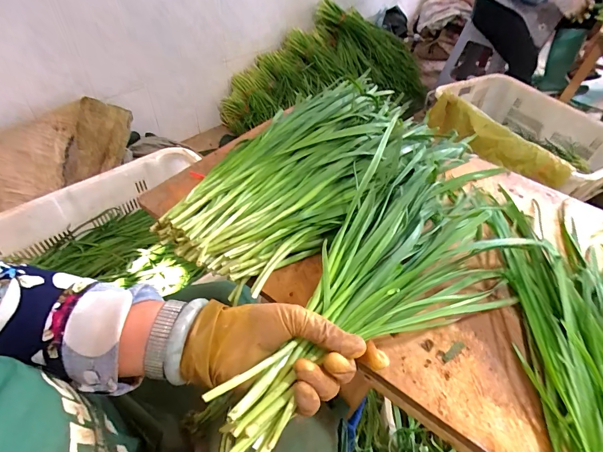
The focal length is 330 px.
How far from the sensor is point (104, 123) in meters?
1.112

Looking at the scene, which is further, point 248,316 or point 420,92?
point 420,92

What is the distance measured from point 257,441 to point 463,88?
154.1 centimetres

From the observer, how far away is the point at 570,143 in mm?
1321

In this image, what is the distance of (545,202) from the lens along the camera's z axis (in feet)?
1.716

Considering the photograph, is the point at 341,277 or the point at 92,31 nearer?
the point at 341,277

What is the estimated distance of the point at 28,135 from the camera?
3.004 feet

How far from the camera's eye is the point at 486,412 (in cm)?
31.1

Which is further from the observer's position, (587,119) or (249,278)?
(587,119)

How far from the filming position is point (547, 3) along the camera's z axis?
58.63 inches

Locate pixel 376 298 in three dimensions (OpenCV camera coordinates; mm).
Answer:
(66, 64, 295)

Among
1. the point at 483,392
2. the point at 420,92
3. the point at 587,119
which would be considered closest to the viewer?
the point at 483,392

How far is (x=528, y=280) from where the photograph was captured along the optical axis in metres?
0.381

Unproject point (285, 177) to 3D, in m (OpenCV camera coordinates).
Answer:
(-0.022, -0.066, 0.446)

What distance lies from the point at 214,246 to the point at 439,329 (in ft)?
0.878

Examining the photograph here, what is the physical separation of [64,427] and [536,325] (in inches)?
16.92

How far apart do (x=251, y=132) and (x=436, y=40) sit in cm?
226.6

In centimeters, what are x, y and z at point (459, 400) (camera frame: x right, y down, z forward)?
(15.1, 16.6, 31.6)

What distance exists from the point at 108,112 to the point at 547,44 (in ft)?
6.683

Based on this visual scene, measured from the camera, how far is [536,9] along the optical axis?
154.4cm

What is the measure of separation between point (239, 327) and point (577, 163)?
1296mm

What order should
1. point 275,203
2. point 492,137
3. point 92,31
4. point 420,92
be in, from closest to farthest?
point 275,203 → point 92,31 → point 492,137 → point 420,92

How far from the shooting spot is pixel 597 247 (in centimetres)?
46.8
